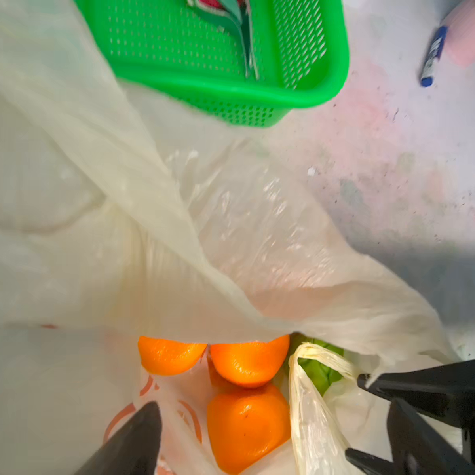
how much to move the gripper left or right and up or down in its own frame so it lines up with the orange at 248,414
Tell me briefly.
Shift 0.017 m to the left and 0.120 m down.
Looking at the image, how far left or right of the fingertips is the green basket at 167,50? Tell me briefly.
Probably 0.112 m to the left.
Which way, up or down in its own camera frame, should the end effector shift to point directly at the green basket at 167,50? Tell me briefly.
In the picture, up.
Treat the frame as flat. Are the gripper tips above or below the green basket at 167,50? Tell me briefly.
In the frame, the gripper tips are below the green basket at 167,50.
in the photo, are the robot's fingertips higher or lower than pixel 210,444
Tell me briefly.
The robot's fingertips are higher in the photo.
